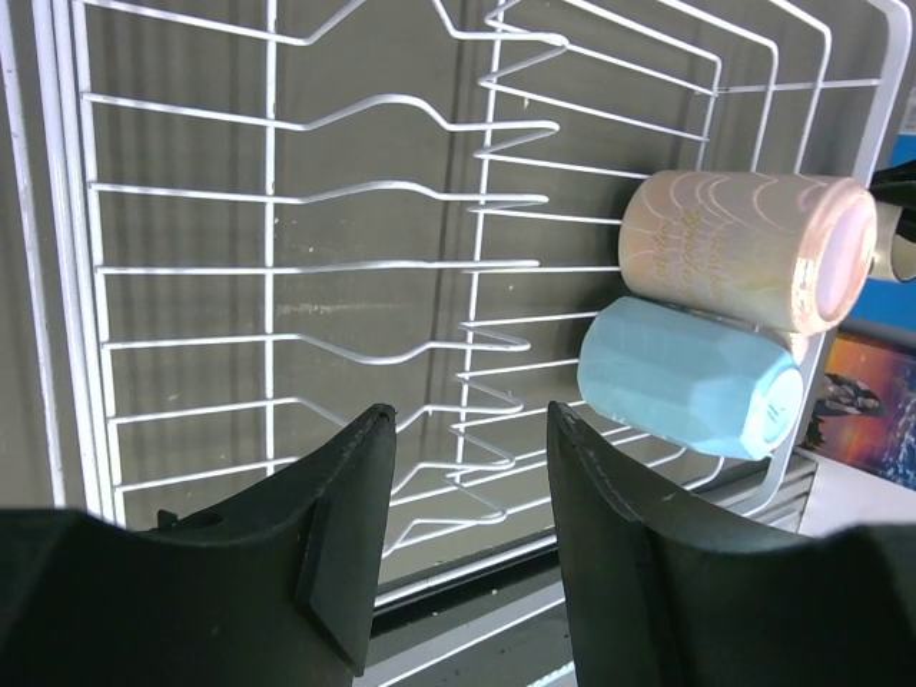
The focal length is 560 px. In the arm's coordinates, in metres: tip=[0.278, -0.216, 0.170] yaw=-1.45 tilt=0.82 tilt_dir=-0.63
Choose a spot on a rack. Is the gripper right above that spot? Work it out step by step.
Rack: pixel (274, 274)
Where the gripper would land: (284, 309)
Offset right in the image ≈ -0.004 m
Offset up in the image ≈ 0.018 m
Image right, in the arm's axes = (cos(yaw), sin(yaw)) = (cos(-1.45), sin(-1.45)) = (0.121, -0.993)
Image up, in the arm's axes = (-sin(yaw), cos(yaw)) = (0.993, 0.121)
Move = offset right × image right + offset up × image up = -0.004 × (0.121, -0.993) + 0.018 × (0.993, 0.121) = (0.017, 0.006) m
New position = tip + move = (0.278, -0.216) + (0.017, 0.006) = (0.295, -0.210) m
Distance to move = √(0.017² + 0.006²) = 0.018 m
Lined up (within 0.02 m)? 0.018 < 0.02, so yes
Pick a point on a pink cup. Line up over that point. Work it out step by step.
Pink cup: pixel (744, 251)
Where the gripper would land: (284, 309)
Offset right in the image ≈ 0.208 m
Offset up in the image ≈ 0.021 m
Image right, in the arm's axes = (cos(yaw), sin(yaw)) = (cos(-1.45), sin(-1.45)) = (0.121, -0.993)
Image up, in the arm's axes = (-sin(yaw), cos(yaw)) = (0.993, 0.121)
Move = offset right × image right + offset up × image up = 0.208 × (0.121, -0.993) + 0.021 × (0.993, 0.121) = (0.046, -0.204) m
New position = tip + move = (0.278, -0.216) + (0.046, -0.204) = (0.324, -0.420) m
Distance to move = √(0.046² + (-0.204)²) = 0.209 m
Lined up already (within 0.02 m)? 0.209 ≥ 0.02, so no
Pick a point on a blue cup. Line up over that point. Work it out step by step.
Blue cup: pixel (687, 375)
Where the gripper would land: (284, 309)
Offset right in the image ≈ 0.184 m
Offset up in the image ≈ -0.045 m
Image right, in the arm's axes = (cos(yaw), sin(yaw)) = (cos(-1.45), sin(-1.45)) = (0.121, -0.993)
Image up, in the arm's axes = (-sin(yaw), cos(yaw)) = (0.993, 0.121)
Move = offset right × image right + offset up × image up = 0.184 × (0.121, -0.993) + (-0.045) × (0.993, 0.121) = (-0.022, -0.188) m
New position = tip + move = (0.278, -0.216) + (-0.022, -0.188) = (0.256, -0.404) m
Distance to move = √((-0.022)² + (-0.188)²) = 0.189 m
Lined up already (within 0.02 m)? 0.189 ≥ 0.02, so no
